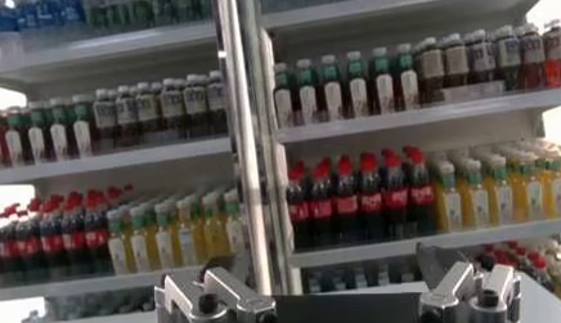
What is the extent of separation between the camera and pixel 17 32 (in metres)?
1.431

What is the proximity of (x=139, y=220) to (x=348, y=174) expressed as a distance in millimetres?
629

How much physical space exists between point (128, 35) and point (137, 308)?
2.831ft

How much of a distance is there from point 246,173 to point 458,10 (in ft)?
2.793

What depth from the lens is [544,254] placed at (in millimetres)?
1225

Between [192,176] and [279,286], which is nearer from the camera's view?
[279,286]

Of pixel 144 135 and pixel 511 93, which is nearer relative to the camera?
pixel 511 93

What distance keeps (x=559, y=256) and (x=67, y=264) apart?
4.874 feet

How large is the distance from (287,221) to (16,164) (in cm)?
86.2

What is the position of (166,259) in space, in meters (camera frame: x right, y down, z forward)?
(-0.329, 0.286, 1.282)

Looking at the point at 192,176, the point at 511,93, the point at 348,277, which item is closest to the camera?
the point at 511,93

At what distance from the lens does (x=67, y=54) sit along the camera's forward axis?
134.2 centimetres

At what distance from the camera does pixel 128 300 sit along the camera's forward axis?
4.981 feet

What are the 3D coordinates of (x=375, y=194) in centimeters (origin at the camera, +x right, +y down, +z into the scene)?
(26.7, 9.4, 117.8)

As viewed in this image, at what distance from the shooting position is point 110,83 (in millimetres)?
1645

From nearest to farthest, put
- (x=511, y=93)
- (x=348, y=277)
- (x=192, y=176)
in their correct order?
(x=511, y=93) → (x=348, y=277) → (x=192, y=176)

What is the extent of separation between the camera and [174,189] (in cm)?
157.8

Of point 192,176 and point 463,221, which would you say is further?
point 192,176

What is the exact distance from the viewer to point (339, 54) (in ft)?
4.853

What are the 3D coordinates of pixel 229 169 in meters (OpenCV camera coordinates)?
(-0.182, 0.029, 1.594)

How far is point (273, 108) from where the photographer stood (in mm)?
1238

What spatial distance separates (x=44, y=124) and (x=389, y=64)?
1059 millimetres

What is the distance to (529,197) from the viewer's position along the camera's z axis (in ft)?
3.592
